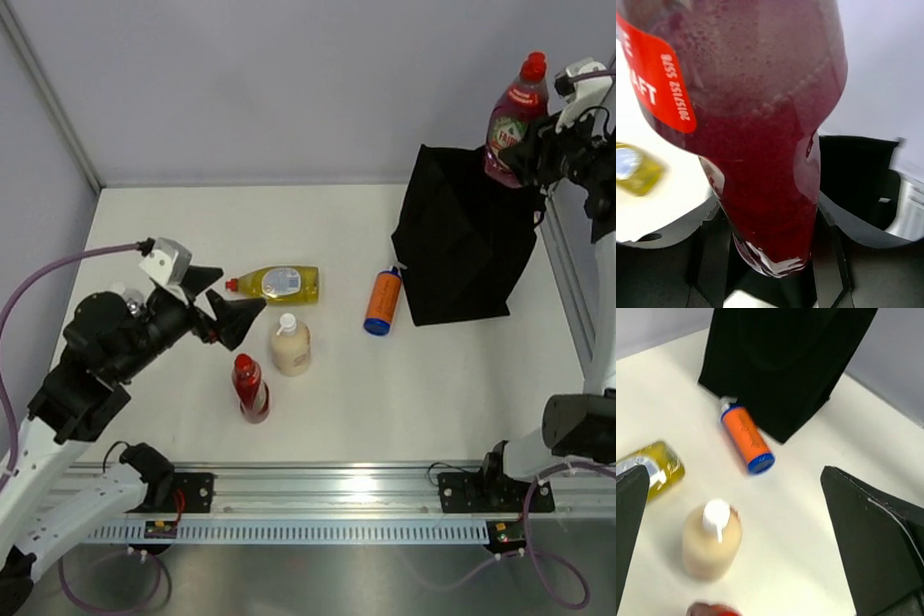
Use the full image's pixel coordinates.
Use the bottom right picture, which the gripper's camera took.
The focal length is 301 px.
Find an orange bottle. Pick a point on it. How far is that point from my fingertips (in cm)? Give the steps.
Where the fingertips would meet: at (736, 473), depth: about 14.9 cm
Orange bottle: at (747, 437), depth: about 55.8 cm
Ahead = object depth - fingertip depth = 55.8 - 14.9 = 40.9 cm
Right of the fingertips: about 1.3 cm
Down from the fingertips: about -1.4 cm
Total distance = sqrt(ahead^2 + right^2 + down^2) = sqrt(40.9^2 + 1.3^2 + (-1.4)^2) = 40.9 cm
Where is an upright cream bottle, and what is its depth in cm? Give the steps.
Position in the image: (711, 542)
Opposite edges: (682, 540), (741, 540)
Apparent size = 741 - 682 = 59 px
Real size: about 7.3 cm
Depth = focal length * real size / apparent size = 301 * 7.3 / 59 = 37.2 cm
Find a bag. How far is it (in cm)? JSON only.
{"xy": [789, 333], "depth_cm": 49.5}
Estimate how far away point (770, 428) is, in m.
0.631
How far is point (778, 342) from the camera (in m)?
0.515
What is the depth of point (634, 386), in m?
0.670
